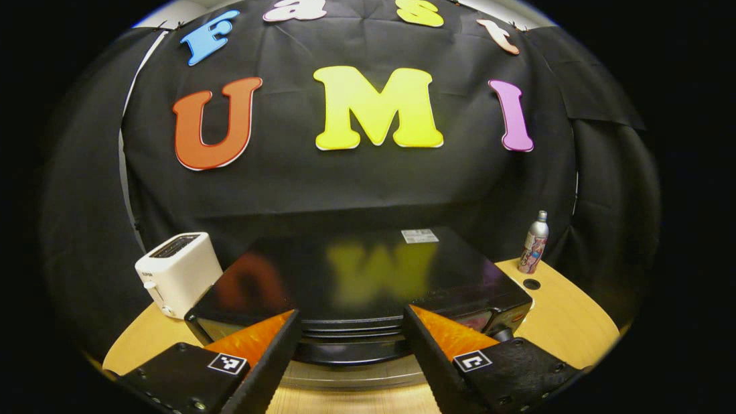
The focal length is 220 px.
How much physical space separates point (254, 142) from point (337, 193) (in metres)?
0.263

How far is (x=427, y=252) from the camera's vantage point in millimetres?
234

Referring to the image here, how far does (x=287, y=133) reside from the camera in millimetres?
473

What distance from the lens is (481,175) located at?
53.3cm

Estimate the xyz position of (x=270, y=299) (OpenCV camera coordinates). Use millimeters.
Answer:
(-82, 89, 151)

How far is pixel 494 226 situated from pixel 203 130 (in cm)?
91.4

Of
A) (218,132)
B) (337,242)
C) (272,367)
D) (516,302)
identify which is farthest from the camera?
(218,132)

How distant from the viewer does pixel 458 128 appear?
0.490 metres

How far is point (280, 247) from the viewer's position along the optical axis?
251mm

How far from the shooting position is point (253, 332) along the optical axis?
0.291 ft

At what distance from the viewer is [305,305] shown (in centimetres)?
14.8

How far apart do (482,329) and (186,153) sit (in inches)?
28.87

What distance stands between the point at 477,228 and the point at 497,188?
147mm

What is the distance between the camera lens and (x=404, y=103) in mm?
489

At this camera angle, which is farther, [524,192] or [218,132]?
[524,192]

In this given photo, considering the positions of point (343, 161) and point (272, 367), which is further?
point (343, 161)

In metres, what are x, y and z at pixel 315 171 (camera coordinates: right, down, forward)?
(-0.125, -0.097, 0.496)

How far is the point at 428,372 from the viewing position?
7.2 cm

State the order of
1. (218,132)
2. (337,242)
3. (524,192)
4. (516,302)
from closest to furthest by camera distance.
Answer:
(516,302) → (337,242) → (218,132) → (524,192)

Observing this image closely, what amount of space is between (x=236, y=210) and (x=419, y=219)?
47.4cm

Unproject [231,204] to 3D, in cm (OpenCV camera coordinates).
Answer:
(-35.1, -1.2, 47.3)

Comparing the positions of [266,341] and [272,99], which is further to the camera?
[272,99]

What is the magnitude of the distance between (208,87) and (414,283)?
0.731 meters
